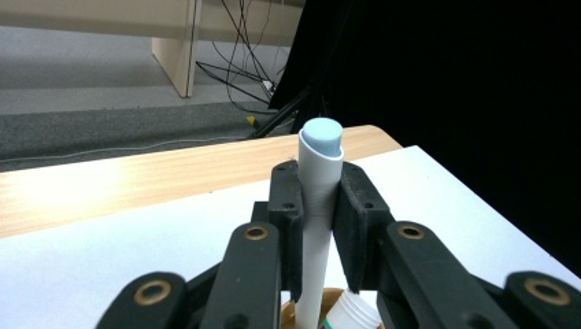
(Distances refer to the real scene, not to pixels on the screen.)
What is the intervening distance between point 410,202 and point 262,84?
1759 mm

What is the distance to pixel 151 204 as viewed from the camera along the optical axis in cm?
31.1

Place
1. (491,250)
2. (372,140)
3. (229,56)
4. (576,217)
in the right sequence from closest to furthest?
(491,250), (372,140), (576,217), (229,56)

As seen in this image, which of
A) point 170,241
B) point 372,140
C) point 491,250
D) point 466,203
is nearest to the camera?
point 170,241

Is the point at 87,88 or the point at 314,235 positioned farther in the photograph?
the point at 87,88

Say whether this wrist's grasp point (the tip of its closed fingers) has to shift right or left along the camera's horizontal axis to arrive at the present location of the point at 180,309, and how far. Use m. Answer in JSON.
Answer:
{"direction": "left", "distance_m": 0.030}

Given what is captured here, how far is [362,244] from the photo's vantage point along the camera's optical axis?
0.079 m

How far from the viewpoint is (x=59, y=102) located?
4.412 ft

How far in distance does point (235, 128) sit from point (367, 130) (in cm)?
112.5

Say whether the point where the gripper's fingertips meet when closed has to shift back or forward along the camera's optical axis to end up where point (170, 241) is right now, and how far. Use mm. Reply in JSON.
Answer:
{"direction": "forward", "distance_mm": 152}

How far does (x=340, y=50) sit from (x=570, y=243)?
1.054 meters

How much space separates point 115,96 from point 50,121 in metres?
0.324

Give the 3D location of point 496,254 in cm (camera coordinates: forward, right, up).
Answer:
(38.2, 26.7, -11.6)

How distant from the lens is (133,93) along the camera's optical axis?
5.105 ft

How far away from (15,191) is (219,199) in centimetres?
18.8

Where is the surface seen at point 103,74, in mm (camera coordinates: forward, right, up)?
(1610, -1019, 492)

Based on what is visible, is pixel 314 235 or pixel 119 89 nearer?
pixel 314 235

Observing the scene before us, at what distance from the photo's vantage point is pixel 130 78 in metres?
1.658

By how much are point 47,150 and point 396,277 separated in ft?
4.733

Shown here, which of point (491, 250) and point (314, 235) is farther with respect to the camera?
point (491, 250)

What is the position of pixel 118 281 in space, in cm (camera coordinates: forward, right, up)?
(22.8, -13.3, -9.0)

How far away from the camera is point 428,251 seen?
6.4cm

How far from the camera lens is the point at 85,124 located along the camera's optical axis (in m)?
1.293

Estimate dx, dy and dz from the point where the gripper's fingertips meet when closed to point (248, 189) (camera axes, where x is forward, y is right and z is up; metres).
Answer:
(0.231, -0.058, -0.021)

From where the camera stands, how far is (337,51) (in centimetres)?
127.8

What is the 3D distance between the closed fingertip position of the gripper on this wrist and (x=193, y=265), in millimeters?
188

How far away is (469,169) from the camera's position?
1069 mm
